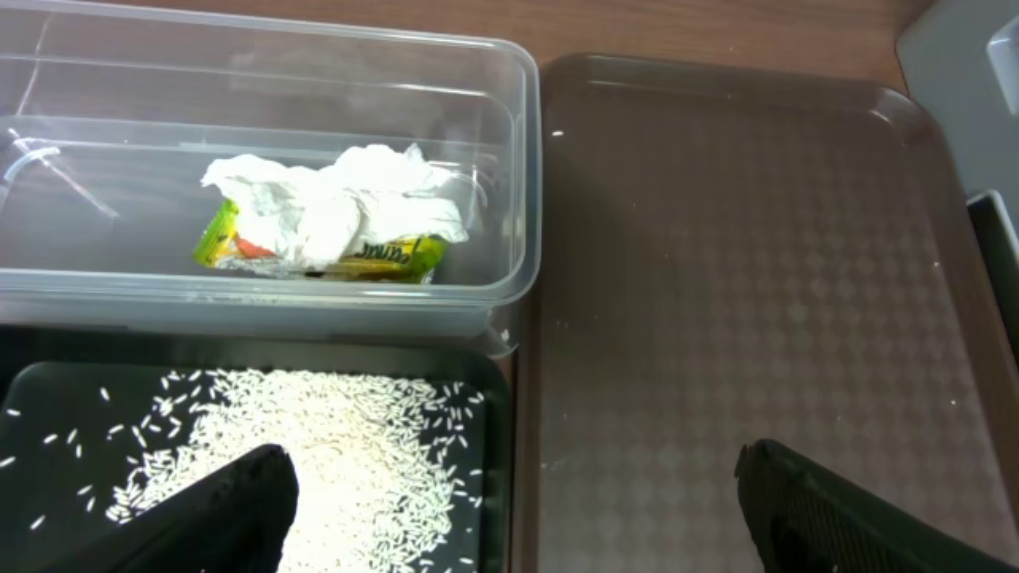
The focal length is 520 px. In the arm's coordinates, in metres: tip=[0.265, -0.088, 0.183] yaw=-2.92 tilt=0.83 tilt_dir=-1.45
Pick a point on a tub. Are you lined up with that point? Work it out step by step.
Tub: pixel (96, 303)
Where the gripper would land if it went straight down: (468, 480)
Gap right in the picture ~ -0.166 m
Gap up in the picture ~ 0.068 m
Picture right, in the arm's axes = (cos(yaw), sin(yaw)) = (cos(-2.92), sin(-2.92)) = (-0.976, -0.220)
Picture up, in the arm's axes = (-sin(yaw), cos(yaw)) = (0.220, -0.976)
Move = gap right * picture right + gap up * picture up = -0.166 * (-0.976, -0.220) + 0.068 * (0.220, -0.976) = (0.177, -0.030) m
Goal = tip + move = (0.265, -0.088) + (0.177, -0.030) = (0.442, -0.118) m
Distance to move = sqrt(0.177**2 + (-0.030)**2) = 0.180 m
Lined up (within 0.02 m)? 0.180 >= 0.02, so no
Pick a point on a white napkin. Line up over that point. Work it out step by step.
White napkin: pixel (352, 201)
Where the gripper would land if it went straight down: (468, 480)
Gap right in the picture ~ -0.066 m
Gap up in the picture ~ 0.133 m
Picture right, in the arm's axes = (cos(yaw), sin(yaw)) = (cos(-2.92), sin(-2.92)) = (-0.976, -0.220)
Picture up, in the arm's axes = (-sin(yaw), cos(yaw)) = (0.220, -0.976)
Move = gap right * picture right + gap up * picture up = -0.066 * (-0.976, -0.220) + 0.133 * (0.220, -0.976) = (0.094, -0.115) m
Goal = tip + move = (0.265, -0.088) + (0.094, -0.115) = (0.359, -0.203) m
Distance to move = sqrt(0.094**2 + (-0.115)**2) = 0.149 m
Lined up before moving (within 0.02 m)? 0.149 >= 0.02, so no
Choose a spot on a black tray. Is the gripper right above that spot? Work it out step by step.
Black tray: pixel (46, 390)
Where the gripper would land if it went straight down: (468, 480)
Gap right in the picture ~ -0.220 m
Gap up in the picture ~ 0.040 m
Picture right, in the arm's axes = (cos(yaw), sin(yaw)) = (cos(-2.92), sin(-2.92)) = (-0.976, -0.220)
Picture up, in the arm's axes = (-sin(yaw), cos(yaw)) = (0.220, -0.976)
Move = gap right * picture right + gap up * picture up = -0.220 * (-0.976, -0.220) + 0.040 * (0.220, -0.976) = (0.224, 0.009) m
Goal = tip + move = (0.265, -0.088) + (0.224, 0.009) = (0.489, -0.079) m
Distance to move = sqrt(0.224**2 + 0.009**2) = 0.224 m
Lined up (within 0.02 m)? 0.224 >= 0.02, so no
